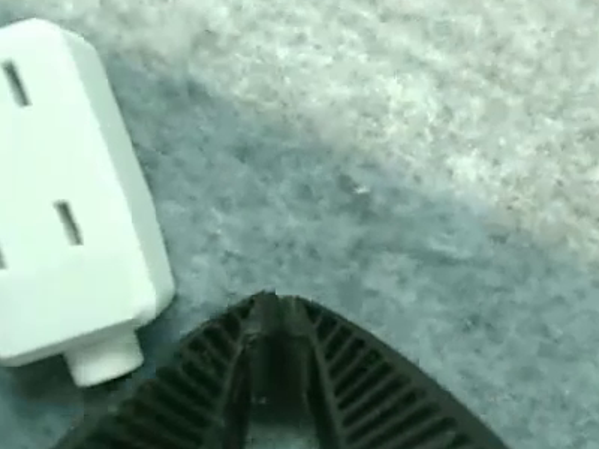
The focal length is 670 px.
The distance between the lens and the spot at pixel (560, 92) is 120mm.
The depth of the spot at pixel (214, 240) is 125mm.
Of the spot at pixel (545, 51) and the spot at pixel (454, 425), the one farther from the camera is the spot at pixel (545, 51).
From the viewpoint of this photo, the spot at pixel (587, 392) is 119mm away.
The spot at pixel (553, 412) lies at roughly 119mm from the camera.
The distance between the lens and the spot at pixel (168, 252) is 125mm.
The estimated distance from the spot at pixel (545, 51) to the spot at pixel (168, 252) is 78mm.
